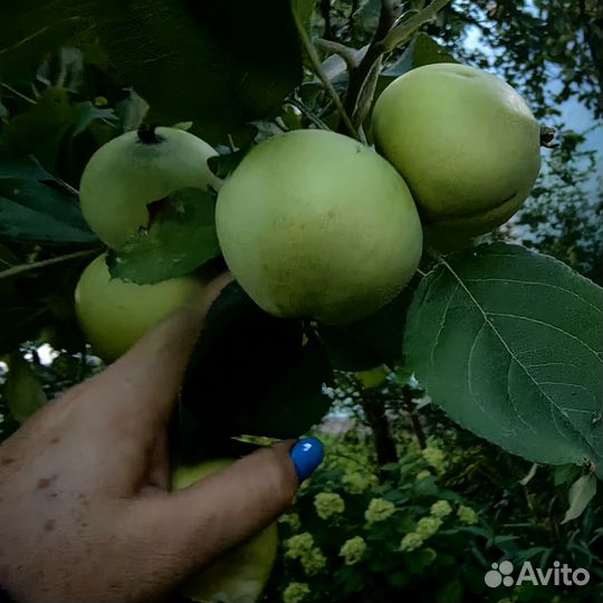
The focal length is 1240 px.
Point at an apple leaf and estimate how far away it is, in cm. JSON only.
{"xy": [254, 374], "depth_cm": 48.3}
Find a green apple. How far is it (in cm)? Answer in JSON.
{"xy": [318, 228], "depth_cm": 40.5}
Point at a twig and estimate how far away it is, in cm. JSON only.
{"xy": [323, 75], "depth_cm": 43.4}
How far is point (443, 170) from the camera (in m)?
0.429
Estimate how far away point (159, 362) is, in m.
0.478
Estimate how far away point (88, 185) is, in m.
0.500
